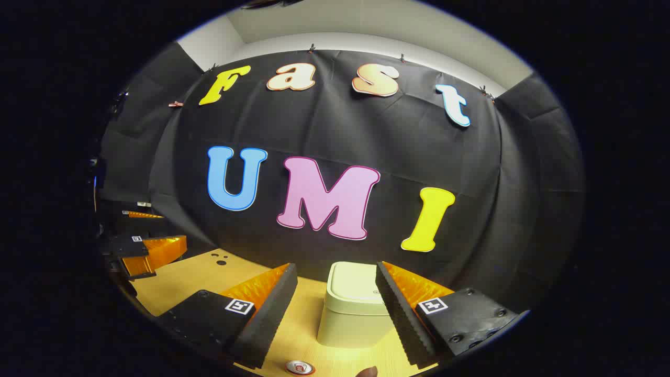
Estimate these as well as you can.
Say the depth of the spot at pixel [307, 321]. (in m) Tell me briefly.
Measured from the camera, the spot at pixel [307, 321] is 0.42 m away.
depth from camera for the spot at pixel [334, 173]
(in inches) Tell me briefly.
The spot at pixel [334, 173] sits 24 in from the camera.
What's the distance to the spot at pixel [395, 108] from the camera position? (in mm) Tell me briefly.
The range from the camera to the spot at pixel [395, 108] is 548 mm.
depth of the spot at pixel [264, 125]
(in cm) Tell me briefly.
Measured from the camera, the spot at pixel [264, 125] is 60 cm away.
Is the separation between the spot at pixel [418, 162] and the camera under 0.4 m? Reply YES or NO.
NO
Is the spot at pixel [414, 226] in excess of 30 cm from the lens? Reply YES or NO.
YES
